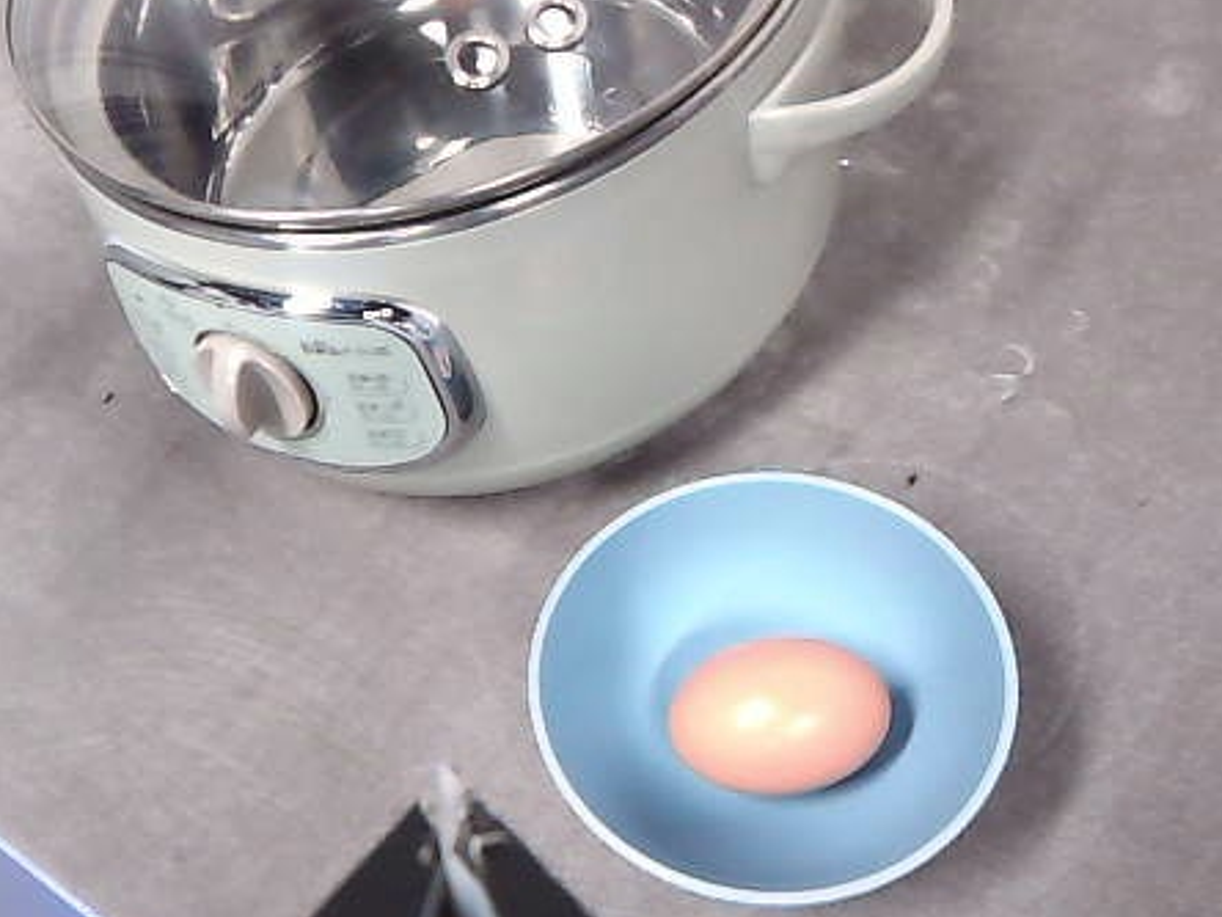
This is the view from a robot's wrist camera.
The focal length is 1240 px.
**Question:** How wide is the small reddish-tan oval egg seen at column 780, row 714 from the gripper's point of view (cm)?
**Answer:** The real-world width of the small reddish-tan oval egg seen at column 780, row 714 is close to 5.9 cm.

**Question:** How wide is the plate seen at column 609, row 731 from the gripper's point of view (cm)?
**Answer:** The real-world width of the plate seen at column 609, row 731 is close to 12.0 cm.

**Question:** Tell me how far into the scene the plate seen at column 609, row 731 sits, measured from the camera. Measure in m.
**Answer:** In this image, the depth of the plate seen at column 609, row 731 is roughly 0.353 m.

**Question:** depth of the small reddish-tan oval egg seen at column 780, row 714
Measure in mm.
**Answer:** The small reddish-tan oval egg seen at column 780, row 714 sits 332 mm from the camera.

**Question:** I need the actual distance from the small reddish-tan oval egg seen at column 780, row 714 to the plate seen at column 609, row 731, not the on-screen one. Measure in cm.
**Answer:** Straight-line distance, the small reddish-tan oval egg seen at column 780, row 714 to the plate seen at column 609, row 731: 4.8 cm.

